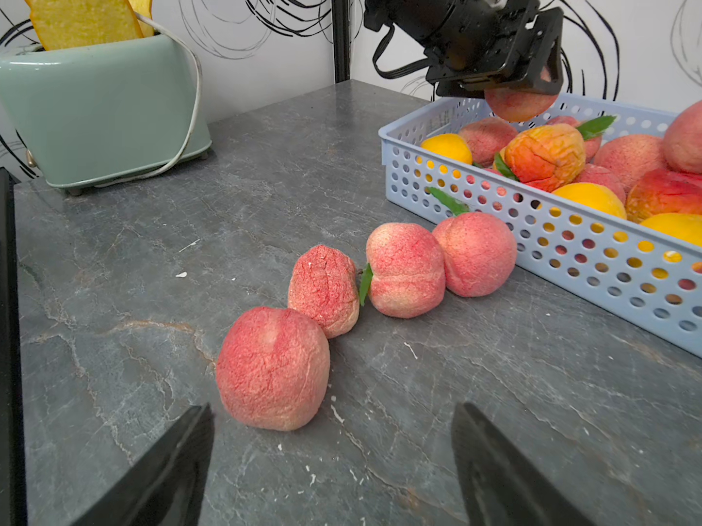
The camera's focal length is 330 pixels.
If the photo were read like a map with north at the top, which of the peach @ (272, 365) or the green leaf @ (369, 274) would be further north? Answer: the green leaf
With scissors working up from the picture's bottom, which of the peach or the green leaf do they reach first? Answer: the peach
